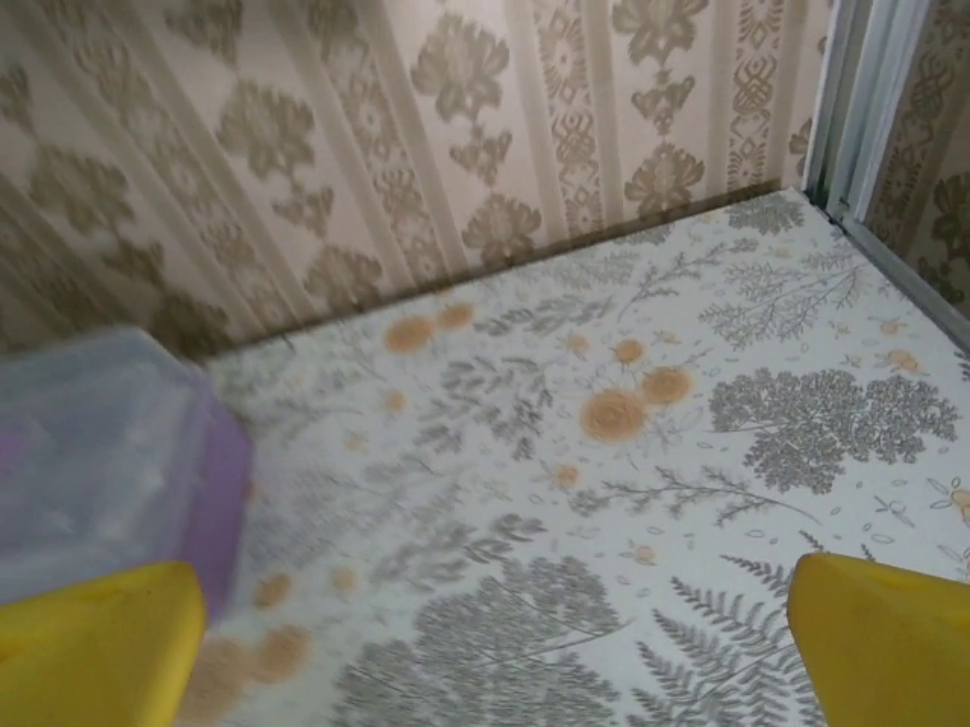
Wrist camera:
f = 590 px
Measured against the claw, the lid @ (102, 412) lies left.
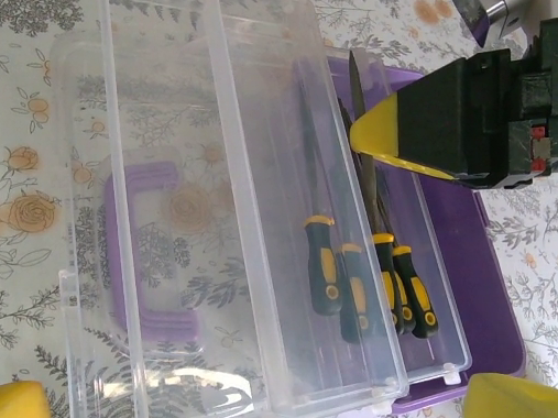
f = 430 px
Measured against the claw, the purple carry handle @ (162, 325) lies left.
